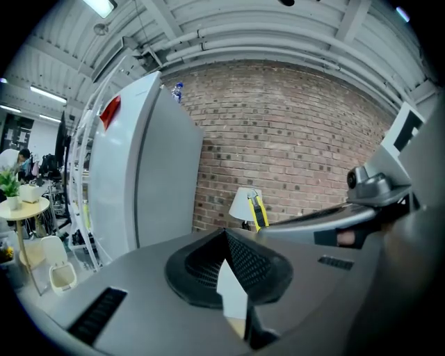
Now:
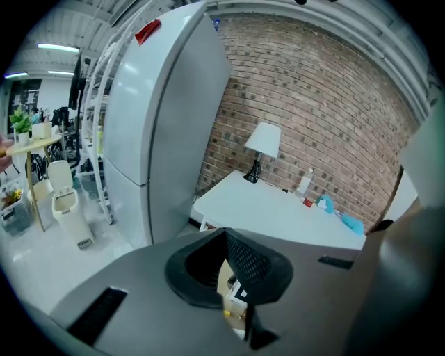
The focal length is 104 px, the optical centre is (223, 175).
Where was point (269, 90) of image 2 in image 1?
[242, 147]
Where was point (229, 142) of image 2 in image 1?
[214, 204]
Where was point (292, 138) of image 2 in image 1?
[274, 188]
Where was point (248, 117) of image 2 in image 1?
[228, 177]
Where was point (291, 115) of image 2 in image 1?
[268, 167]
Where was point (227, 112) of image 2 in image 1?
[207, 175]
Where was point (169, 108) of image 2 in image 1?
[146, 206]
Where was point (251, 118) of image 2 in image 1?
[230, 178]
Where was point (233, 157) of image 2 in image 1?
[222, 218]
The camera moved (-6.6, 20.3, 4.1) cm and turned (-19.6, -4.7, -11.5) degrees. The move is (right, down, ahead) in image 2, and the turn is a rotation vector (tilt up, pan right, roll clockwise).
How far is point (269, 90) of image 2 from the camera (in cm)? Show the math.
Same point in image 1: (242, 147)
Lens distortion: too large to triangulate
Estimated depth ~ 62.2 cm
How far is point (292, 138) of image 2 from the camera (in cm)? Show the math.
Same point in image 1: (274, 188)
Lens distortion: too large to triangulate
Estimated depth ~ 66.0 cm
